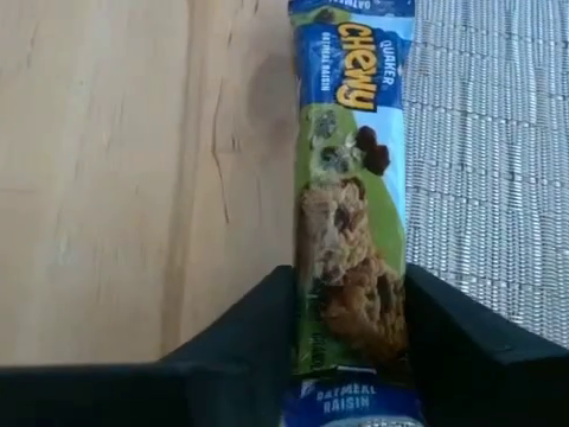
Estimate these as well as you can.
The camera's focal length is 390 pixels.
What's the distance to the granola bar at 350,178 from the camera position? Measure in cm. No need to be exact.

9 centimetres.

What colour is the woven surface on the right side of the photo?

Silvery grey

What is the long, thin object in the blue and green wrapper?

It is a Quaker Chewy oatmeal raisin granola bar.

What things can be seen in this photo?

There is a wrapped granola bar, a pale wooden surface, a woven grey mat and the dark fingers of a gripper.

